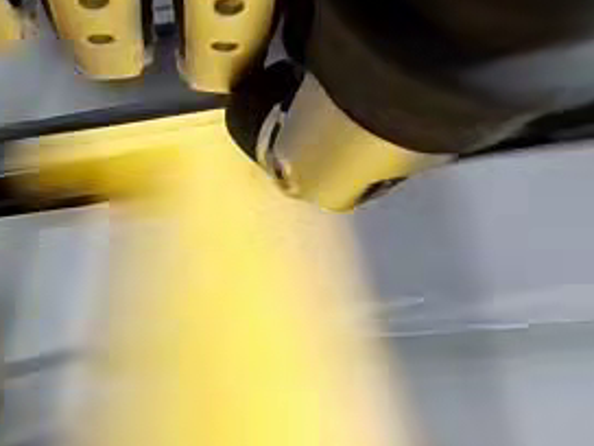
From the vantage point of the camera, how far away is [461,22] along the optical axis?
0.182 feet

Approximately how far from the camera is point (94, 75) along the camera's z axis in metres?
0.119

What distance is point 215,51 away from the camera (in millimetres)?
113

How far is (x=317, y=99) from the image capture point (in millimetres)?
87

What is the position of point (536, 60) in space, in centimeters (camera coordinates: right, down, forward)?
(2.0, -1.4, 5.7)

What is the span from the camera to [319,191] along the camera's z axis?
10.8 centimetres

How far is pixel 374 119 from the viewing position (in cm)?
7.6

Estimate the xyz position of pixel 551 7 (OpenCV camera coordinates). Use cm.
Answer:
(1.9, -1.6, 5.2)

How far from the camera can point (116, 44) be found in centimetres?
11.1

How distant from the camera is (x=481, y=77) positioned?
61 mm

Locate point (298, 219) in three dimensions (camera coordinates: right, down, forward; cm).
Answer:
(0.0, -0.2, 24.3)

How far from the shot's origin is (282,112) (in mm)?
114
